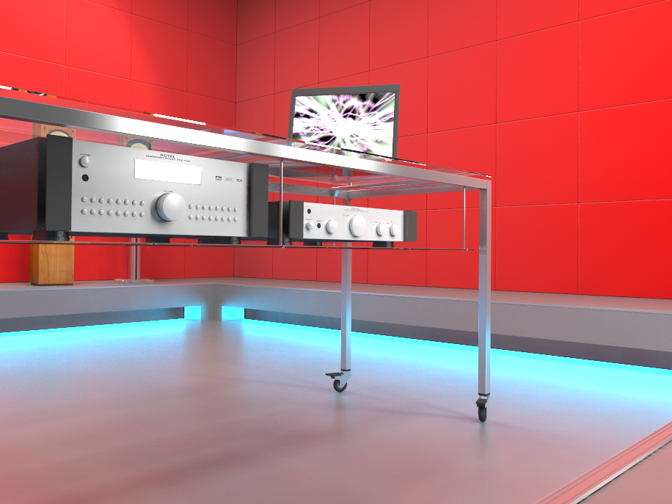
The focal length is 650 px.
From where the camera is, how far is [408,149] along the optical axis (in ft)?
14.2

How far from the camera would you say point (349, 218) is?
147cm

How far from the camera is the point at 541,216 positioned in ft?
12.1

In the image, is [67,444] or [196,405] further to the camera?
[196,405]

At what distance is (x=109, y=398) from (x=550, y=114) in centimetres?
279

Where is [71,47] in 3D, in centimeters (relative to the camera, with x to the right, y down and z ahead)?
(-185, -143, 453)

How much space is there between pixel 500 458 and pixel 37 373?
1.79 metres

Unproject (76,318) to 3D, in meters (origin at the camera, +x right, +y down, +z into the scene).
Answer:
(-1.58, 0.40, 3.97)

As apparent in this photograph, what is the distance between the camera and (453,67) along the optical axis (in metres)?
4.10

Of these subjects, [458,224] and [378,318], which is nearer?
[378,318]

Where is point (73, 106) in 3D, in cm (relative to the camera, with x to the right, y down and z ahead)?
(-40, -22, 98)

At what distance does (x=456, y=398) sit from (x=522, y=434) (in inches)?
16.6

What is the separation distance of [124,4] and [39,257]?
2.10 metres

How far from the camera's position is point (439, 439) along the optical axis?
5.38 ft

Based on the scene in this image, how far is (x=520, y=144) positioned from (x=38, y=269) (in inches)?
116

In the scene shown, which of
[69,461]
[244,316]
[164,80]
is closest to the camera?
[69,461]

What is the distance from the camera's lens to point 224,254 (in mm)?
5522

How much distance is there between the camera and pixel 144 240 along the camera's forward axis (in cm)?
496

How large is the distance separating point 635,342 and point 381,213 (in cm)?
156

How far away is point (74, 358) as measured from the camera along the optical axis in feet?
9.23

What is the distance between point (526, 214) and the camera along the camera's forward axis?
3760 millimetres

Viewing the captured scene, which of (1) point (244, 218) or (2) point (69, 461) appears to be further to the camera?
(2) point (69, 461)

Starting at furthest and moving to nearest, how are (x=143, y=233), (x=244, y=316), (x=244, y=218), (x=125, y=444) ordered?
(x=244, y=316), (x=125, y=444), (x=244, y=218), (x=143, y=233)
